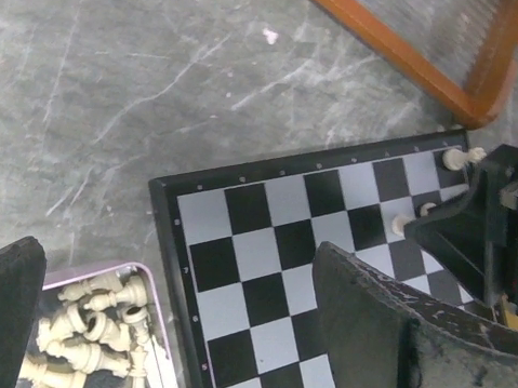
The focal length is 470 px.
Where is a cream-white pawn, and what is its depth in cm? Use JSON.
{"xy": [106, 332], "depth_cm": 28.0}
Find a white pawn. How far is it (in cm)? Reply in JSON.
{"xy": [131, 296], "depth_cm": 28.7}
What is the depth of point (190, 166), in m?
0.327
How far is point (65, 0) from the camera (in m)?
0.309
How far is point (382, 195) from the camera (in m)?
0.359
